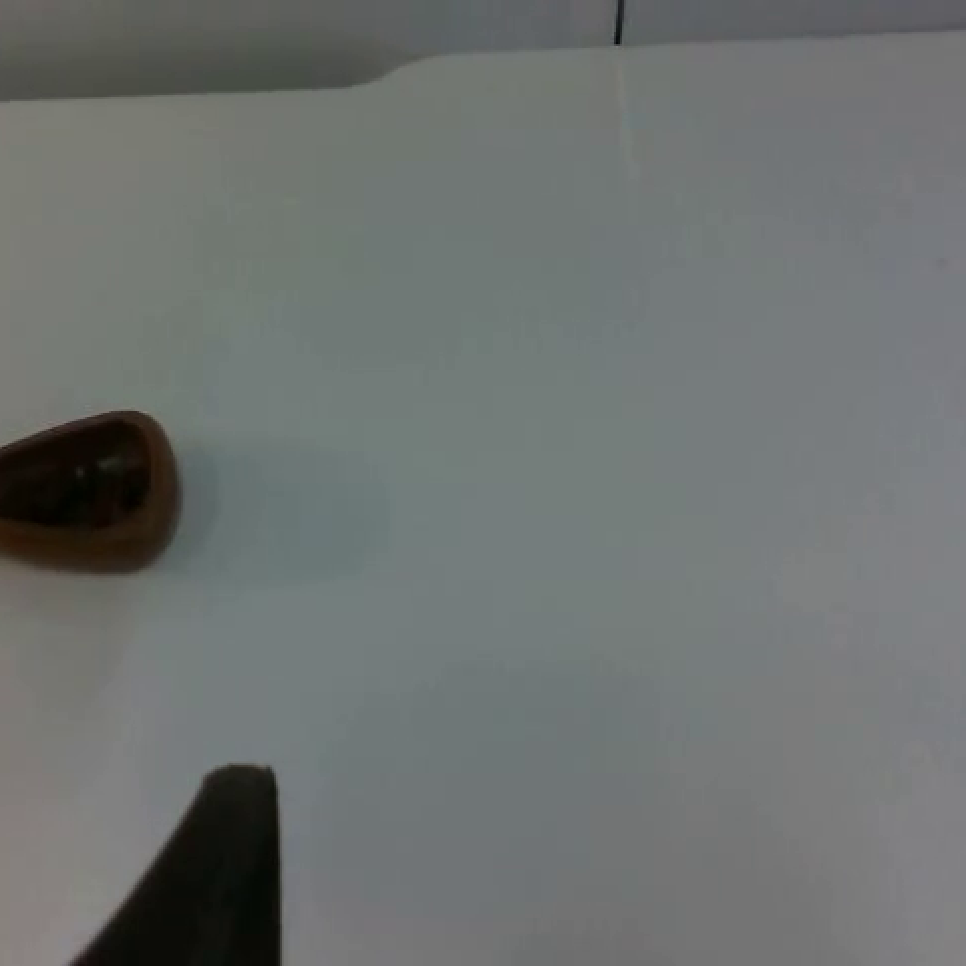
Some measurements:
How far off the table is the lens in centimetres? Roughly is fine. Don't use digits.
Thirty-nine centimetres

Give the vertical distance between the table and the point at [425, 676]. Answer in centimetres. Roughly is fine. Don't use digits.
Zero centimetres

